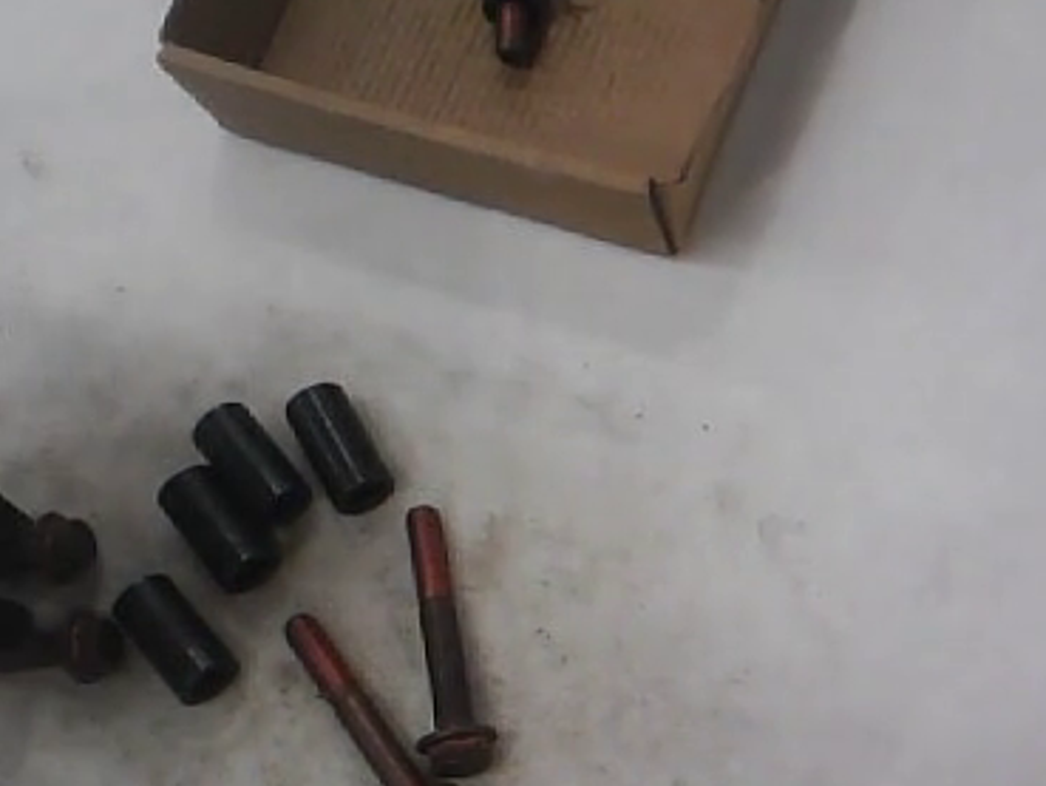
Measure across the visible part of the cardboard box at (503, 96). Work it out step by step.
Real size ≈ 15.8 cm
Endpoints: (194, 96), (738, 96)
Size in pixels = 738 - 194 = 544 px
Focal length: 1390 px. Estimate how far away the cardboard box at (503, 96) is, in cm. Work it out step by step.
Distance from the camera = focal length × real size / size in pixels = 1390 × 15.8 / 544 = 40.4 cm
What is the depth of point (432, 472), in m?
0.386
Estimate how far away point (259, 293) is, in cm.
41.0
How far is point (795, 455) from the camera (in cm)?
37.1
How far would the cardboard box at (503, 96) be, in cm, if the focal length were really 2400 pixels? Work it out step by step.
Distance from the camera = focal length × real size / size in pixels = 2400 × 15.8 / 544 = 69.7 cm
